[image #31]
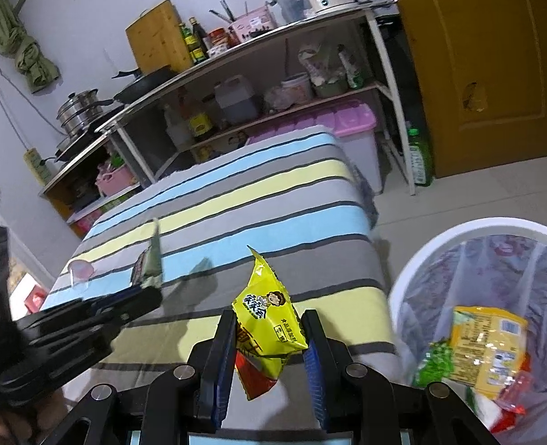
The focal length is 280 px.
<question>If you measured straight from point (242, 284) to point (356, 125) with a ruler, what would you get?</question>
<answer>83.9 centimeters.</answer>
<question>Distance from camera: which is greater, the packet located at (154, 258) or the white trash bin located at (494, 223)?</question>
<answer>The packet.</answer>
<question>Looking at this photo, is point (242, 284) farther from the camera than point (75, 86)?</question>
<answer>Nope.</answer>
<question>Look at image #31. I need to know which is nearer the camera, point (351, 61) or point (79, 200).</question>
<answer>Point (351, 61).</answer>
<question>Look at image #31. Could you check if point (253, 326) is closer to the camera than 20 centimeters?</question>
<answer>Yep.</answer>
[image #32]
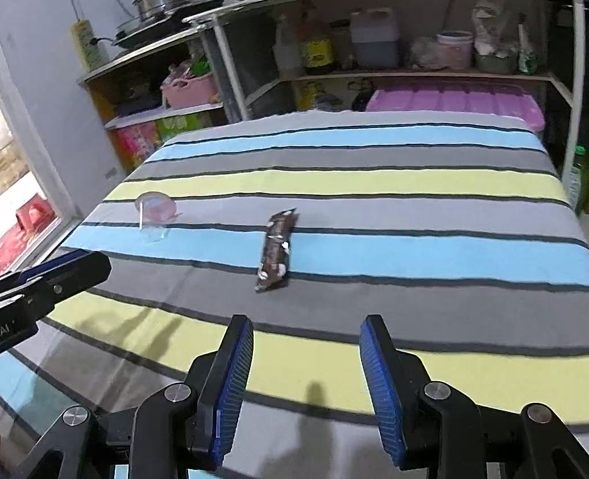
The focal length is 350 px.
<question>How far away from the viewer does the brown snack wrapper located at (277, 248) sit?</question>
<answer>28.5 centimeters.</answer>
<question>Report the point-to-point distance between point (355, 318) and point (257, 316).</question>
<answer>6.9 centimeters.</answer>
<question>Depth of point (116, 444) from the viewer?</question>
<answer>6.4 centimeters.</answer>
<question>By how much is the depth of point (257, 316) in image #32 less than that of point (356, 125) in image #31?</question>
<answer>65.8 centimeters.</answer>
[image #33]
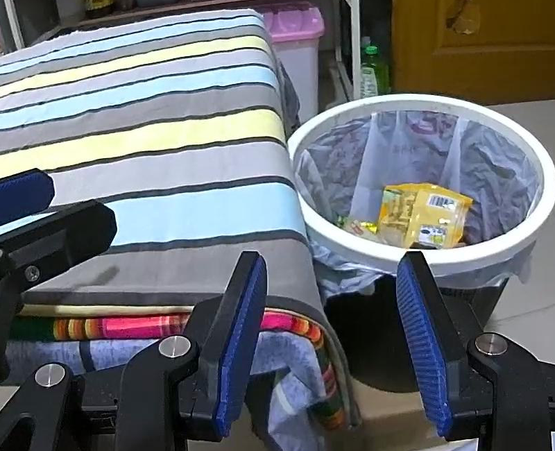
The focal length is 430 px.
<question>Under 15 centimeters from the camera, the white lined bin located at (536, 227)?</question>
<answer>Nope.</answer>
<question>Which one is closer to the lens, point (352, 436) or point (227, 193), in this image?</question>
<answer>Point (227, 193).</answer>
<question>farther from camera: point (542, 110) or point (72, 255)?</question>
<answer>Point (542, 110).</answer>
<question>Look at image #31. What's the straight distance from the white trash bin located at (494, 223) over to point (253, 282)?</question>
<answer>25.7 centimeters.</answer>
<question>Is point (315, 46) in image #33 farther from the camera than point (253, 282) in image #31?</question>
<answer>Yep.</answer>
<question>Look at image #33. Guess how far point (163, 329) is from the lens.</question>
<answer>19.6 centimeters.</answer>
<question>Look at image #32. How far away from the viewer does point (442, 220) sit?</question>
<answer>27.0 centimeters.</answer>
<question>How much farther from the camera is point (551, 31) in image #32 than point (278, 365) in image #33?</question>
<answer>55.5 centimeters.</answer>
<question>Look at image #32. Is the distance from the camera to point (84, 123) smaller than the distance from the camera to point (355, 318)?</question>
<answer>Nope.</answer>
